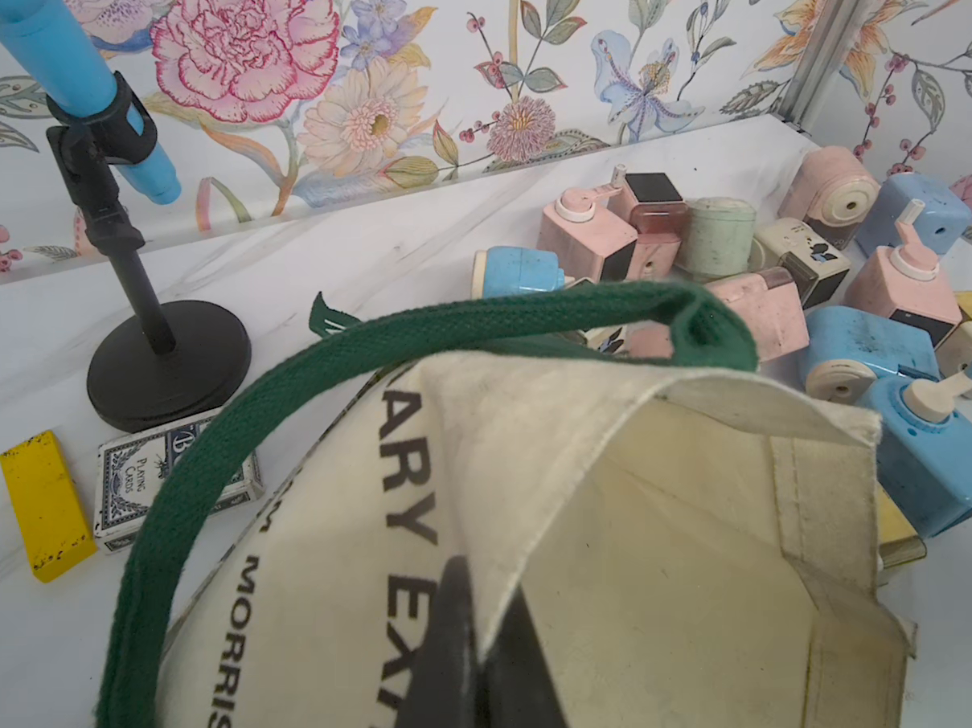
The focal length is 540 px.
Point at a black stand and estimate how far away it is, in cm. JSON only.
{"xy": [171, 364], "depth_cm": 39.6}
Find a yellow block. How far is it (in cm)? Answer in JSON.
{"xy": [59, 538], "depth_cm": 31.7}
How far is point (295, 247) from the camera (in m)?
0.52
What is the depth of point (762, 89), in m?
0.79
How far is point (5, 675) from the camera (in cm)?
28.1
